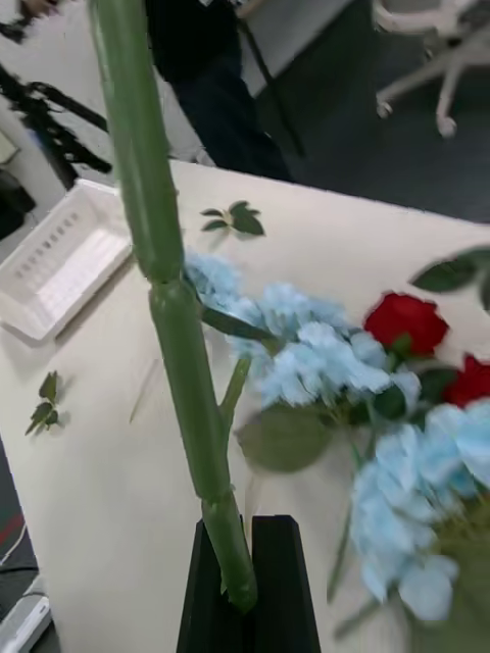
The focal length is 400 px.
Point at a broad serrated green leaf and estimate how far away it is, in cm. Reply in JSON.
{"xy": [285, 439], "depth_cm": 45.5}
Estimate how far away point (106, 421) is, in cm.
64.8
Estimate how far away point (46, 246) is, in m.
1.00
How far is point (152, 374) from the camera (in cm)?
65.5
